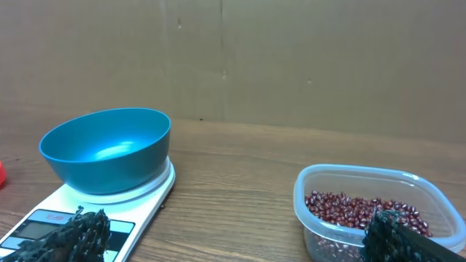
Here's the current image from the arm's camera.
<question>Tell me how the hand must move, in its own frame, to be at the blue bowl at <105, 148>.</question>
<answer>left by 22.1 cm / down by 13.6 cm / forward by 30.6 cm</answer>
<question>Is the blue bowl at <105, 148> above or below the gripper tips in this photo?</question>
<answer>above</answer>
